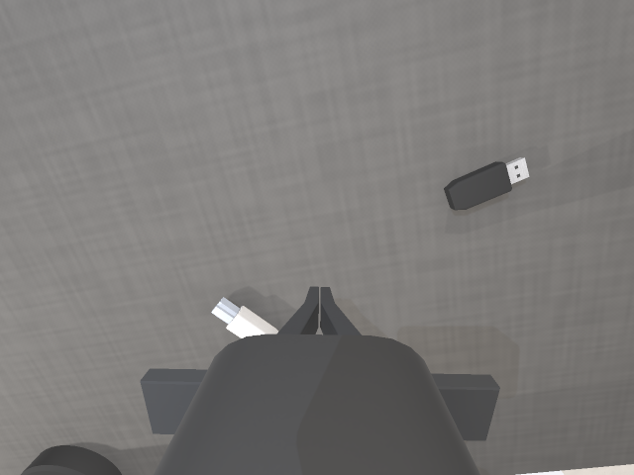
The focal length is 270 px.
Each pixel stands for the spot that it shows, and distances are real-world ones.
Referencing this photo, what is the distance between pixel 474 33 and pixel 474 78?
2.2cm

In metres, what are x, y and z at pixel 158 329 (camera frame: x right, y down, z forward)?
(-0.124, 0.072, 0.214)

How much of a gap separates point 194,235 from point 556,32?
0.788 feet

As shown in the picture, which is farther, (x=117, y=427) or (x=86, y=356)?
(x=117, y=427)

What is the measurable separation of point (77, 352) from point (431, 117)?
31.7 centimetres

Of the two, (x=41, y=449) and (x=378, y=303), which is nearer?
(x=378, y=303)

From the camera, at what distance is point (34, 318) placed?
0.706 ft

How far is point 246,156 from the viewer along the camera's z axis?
0.17 m

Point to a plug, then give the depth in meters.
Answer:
(242, 320), 0.191 meters

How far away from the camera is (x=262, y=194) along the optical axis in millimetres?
177

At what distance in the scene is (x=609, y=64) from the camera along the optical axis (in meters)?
0.15

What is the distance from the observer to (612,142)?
159mm

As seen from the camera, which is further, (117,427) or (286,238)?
(117,427)

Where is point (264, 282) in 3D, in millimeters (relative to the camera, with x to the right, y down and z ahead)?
(-38, 33, 197)

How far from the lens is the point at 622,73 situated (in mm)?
149

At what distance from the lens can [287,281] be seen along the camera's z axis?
19.6cm

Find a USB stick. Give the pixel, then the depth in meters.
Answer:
(484, 183), 0.160 meters

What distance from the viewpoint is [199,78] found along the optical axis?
15.8 centimetres

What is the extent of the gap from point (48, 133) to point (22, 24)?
57mm
